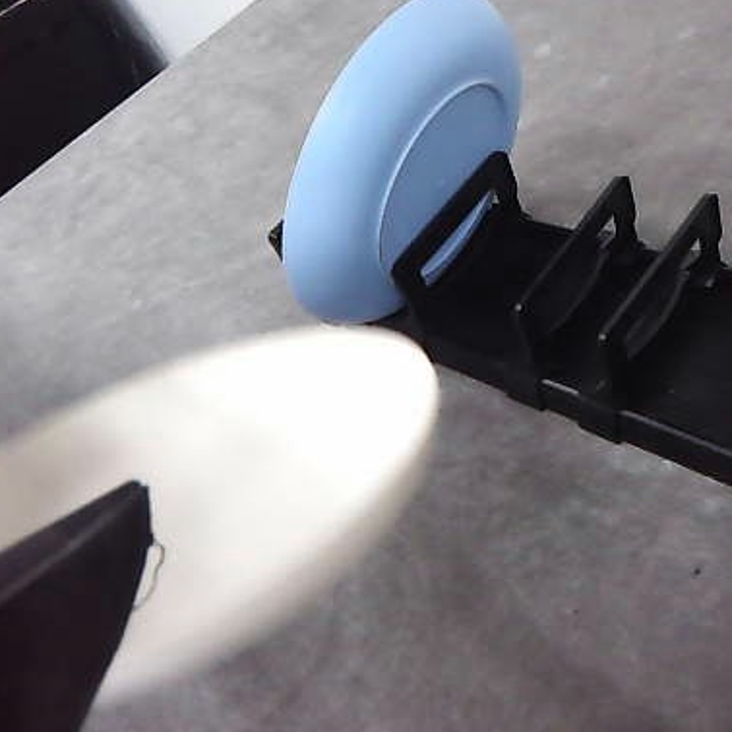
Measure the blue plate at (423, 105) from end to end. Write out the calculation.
Real span ≈ 18.1 cm
Endpoints: (296, 297), (494, 10)
Span in pixels = √((494 − 296)² + (297 − 10)²) = 349 px
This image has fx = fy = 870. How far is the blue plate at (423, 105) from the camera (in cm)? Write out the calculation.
Distance from the camera = focal length × real span ÷ span in pixels = 870 × 18.1 ÷ 349 = 45.1 cm
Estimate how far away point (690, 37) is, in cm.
66.2
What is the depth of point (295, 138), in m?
0.76
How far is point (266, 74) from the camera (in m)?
0.86
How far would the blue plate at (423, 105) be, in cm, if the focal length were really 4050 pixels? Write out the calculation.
Distance from the camera = focal length × real span ÷ span in pixels = 4050 × 18.1 ÷ 349 = 210.0 cm
